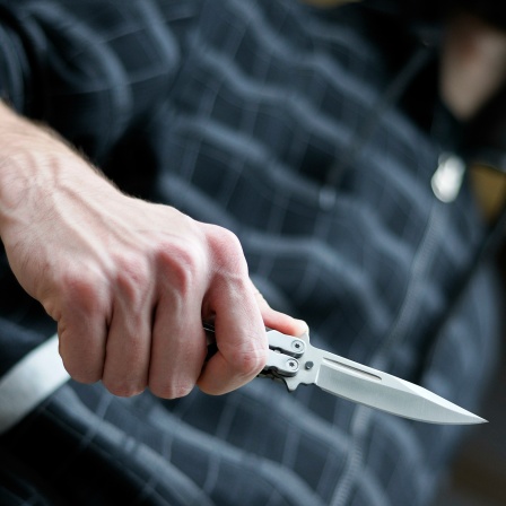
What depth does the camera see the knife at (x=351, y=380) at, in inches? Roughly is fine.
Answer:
It's 24 in away.
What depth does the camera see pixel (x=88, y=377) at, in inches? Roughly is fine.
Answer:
It's 23 in away.
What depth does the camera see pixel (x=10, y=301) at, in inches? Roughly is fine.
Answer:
It's 27 in away.
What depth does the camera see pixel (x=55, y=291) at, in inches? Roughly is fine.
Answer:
It's 22 in away.
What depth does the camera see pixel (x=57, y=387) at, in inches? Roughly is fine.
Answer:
It's 27 in away.
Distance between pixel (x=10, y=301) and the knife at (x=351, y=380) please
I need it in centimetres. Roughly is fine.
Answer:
Straight line: 21 cm.
